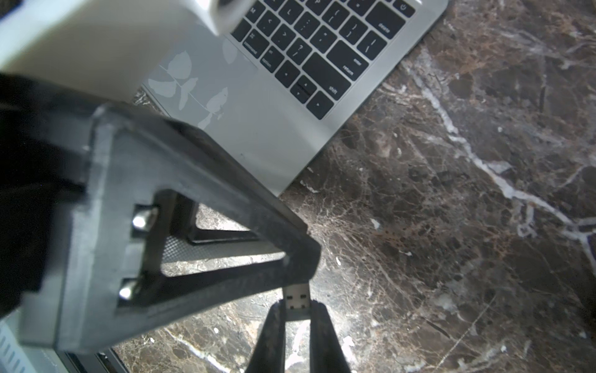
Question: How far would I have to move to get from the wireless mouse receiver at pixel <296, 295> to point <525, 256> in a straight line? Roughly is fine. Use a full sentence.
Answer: The distance separating the wireless mouse receiver at pixel <296, 295> and point <525, 256> is roughly 16 centimetres.

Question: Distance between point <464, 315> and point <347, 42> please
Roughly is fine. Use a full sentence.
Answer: The straight-line distance between point <464, 315> and point <347, 42> is 21 centimetres.

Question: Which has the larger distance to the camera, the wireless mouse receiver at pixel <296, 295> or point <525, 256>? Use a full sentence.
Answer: Of the wireless mouse receiver at pixel <296, 295> and point <525, 256>, the camera is farther from point <525, 256>.

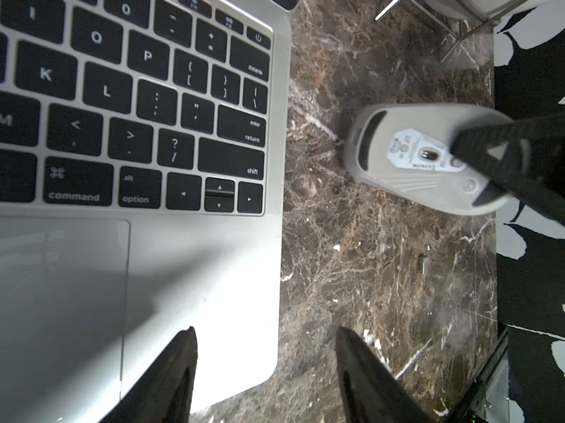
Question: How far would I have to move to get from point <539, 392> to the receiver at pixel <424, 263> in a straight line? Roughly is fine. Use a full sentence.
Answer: The distance separating point <539, 392> and the receiver at pixel <424, 263> is roughly 53 centimetres.

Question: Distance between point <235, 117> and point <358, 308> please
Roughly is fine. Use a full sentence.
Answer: The straight-line distance between point <235, 117> and point <358, 308> is 19 centimetres.

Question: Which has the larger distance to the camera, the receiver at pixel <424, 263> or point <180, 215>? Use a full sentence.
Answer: Of the receiver at pixel <424, 263> and point <180, 215>, the camera is farther from the receiver at pixel <424, 263>.

